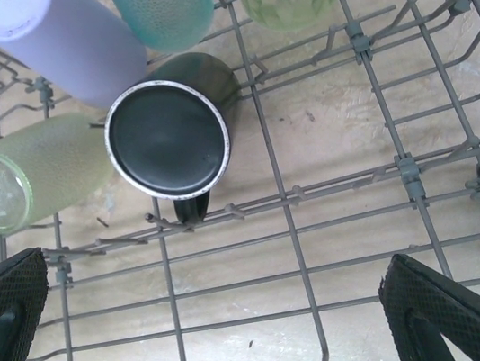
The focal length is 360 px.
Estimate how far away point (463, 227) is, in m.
0.255
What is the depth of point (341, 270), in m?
0.278
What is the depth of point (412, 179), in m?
0.244
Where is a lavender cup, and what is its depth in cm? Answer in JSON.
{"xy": [52, 22], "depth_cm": 22.3}
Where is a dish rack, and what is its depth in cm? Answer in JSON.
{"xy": [411, 171], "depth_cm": 23.7}
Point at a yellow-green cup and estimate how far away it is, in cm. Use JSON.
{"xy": [16, 175], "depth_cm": 23.0}
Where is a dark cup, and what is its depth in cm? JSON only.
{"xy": [167, 139], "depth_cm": 22.0}
